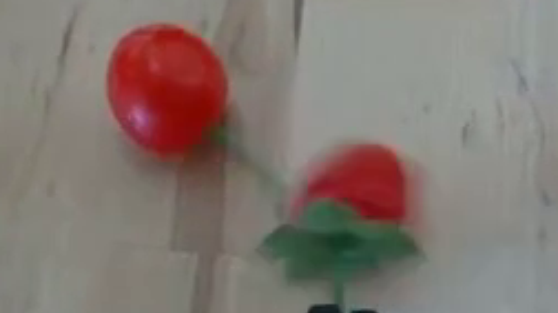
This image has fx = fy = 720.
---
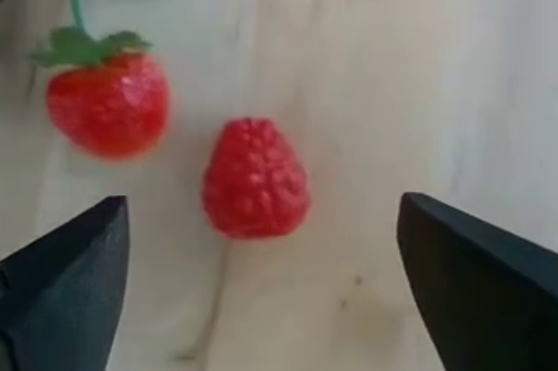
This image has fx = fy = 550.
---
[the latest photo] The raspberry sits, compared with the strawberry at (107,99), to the right in the photo.
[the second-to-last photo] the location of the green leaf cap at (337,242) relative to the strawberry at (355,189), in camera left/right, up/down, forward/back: 0 centimeters to the left, 1 centimeter down and 0 centimeters back
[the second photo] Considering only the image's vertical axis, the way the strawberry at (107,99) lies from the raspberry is up.
